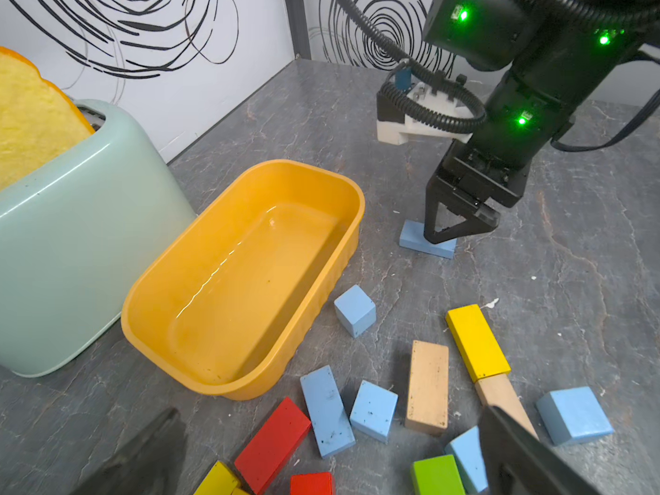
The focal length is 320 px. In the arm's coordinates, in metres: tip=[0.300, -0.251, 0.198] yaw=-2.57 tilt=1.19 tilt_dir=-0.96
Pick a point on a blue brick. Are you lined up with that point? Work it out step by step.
Blue brick: at (332, 427)
Spot straight below the gripper: (360, 482)
Offset right in the picture ≈ -0.020 m
Offset up in the picture ≈ 0.032 m
Picture right, in the arm's axes = (cos(yaw), sin(yaw)) = (cos(-2.57), sin(-2.57)) = (-0.841, -0.541)
Picture up, in the arm's axes = (-sin(yaw), cos(yaw)) = (0.541, -0.841)
Move = offset right × picture right + offset up × picture up = -0.020 × (-0.841, -0.541) + 0.032 × (0.541, -0.841) = (0.034, -0.016) m
Goal = tip + move = (0.300, -0.251) + (0.034, -0.016) = (0.334, -0.267) m
Distance to move = √(0.034² + (-0.016)²) = 0.038 m
Lined up (within 0.02 m)? 0.038 ≥ 0.02, so no
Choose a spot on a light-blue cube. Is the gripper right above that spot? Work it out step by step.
Light-blue cube: at (574, 417)
Spot straight below the gripper: (360, 482)
Offset right in the picture ≈ 0.157 m
Offset up in the picture ≈ 0.030 m
Picture right, in the arm's axes = (cos(yaw), sin(yaw)) = (cos(-2.57), sin(-2.57)) = (-0.841, -0.541)
Picture up, in the arm's axes = (-sin(yaw), cos(yaw)) = (0.541, -0.841)
Move = offset right × picture right + offset up × picture up = 0.157 × (-0.841, -0.541) + 0.030 × (0.541, -0.841) = (-0.116, -0.110) m
Goal = tip + move = (0.300, -0.251) + (-0.116, -0.110) = (0.184, -0.361) m
Distance to move = √((-0.116)² + (-0.110)²) = 0.160 m
Lined up (within 0.02 m)? 0.160 ≥ 0.02, so no
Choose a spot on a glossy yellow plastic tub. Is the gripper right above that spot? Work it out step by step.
Glossy yellow plastic tub: at (222, 307)
Spot straight below the gripper: (360, 482)
Offset right in the picture ≈ -0.141 m
Offset up in the picture ≈ 0.145 m
Picture right, in the arm's axes = (cos(yaw), sin(yaw)) = (cos(-2.57), sin(-2.57)) = (-0.841, -0.541)
Picture up, in the arm's axes = (-sin(yaw), cos(yaw)) = (0.541, -0.841)
Move = offset right × picture right + offset up × picture up = -0.141 × (-0.841, -0.541) + 0.145 × (0.541, -0.841) = (0.197, -0.046) m
Goal = tip + move = (0.300, -0.251) + (0.197, -0.046) = (0.497, -0.297) m
Distance to move = √(0.197² + (-0.046)²) = 0.202 m
Lined up (within 0.02 m)? 0.202 ≥ 0.02, so no
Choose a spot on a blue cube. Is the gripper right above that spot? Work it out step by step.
Blue cube: at (354, 307)
Spot straight below the gripper: (360, 482)
Offset right in the picture ≈ 0.004 m
Offset up in the picture ≈ 0.122 m
Picture right, in the arm's axes = (cos(yaw), sin(yaw)) = (cos(-2.57), sin(-2.57)) = (-0.841, -0.541)
Picture up, in the arm's axes = (-sin(yaw), cos(yaw)) = (0.541, -0.841)
Move = offset right × picture right + offset up × picture up = 0.004 × (-0.841, -0.541) + 0.122 × (0.541, -0.841) = (0.063, -0.105) m
Goal = tip + move = (0.300, -0.251) + (0.063, -0.105) = (0.363, -0.356) m
Distance to move = √(0.063² + (-0.105)²) = 0.122 m
Lined up (within 0.02 m)? 0.122 ≥ 0.02, so no
